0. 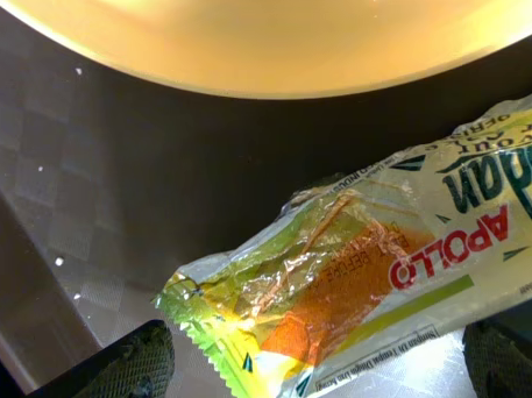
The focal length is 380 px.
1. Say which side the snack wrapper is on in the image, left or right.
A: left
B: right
B: right
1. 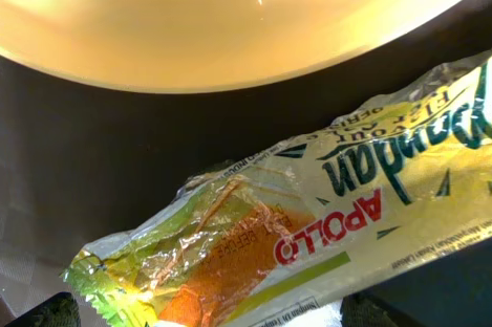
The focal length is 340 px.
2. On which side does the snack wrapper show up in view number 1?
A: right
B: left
A: right
